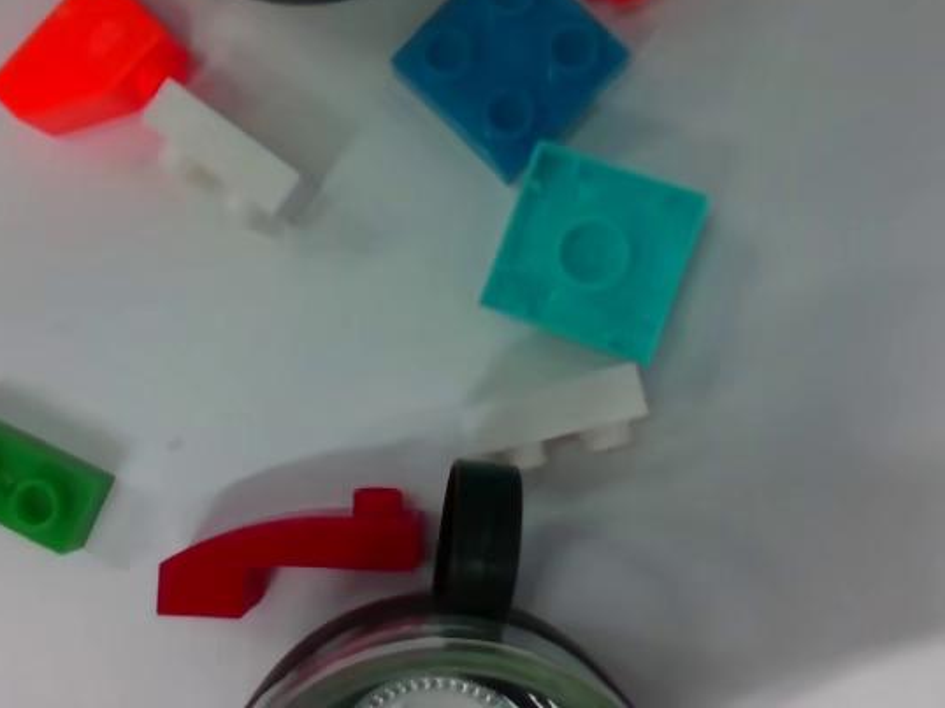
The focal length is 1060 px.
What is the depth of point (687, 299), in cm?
19.8
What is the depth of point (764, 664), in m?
0.193
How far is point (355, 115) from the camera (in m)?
0.208
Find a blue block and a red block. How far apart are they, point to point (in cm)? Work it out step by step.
Blue block: pixel (510, 62), depth ≈ 19.4 cm
Red block: pixel (99, 57), depth ≈ 20.1 cm
Difference in the image plane ≈ 7.6 cm
Depth difference = 20.1 − 19.4 = 0.7 cm
Distance = √(difference in the image plane² + depth difference²) = √(7.6² + 0.7²) = 7.6 cm
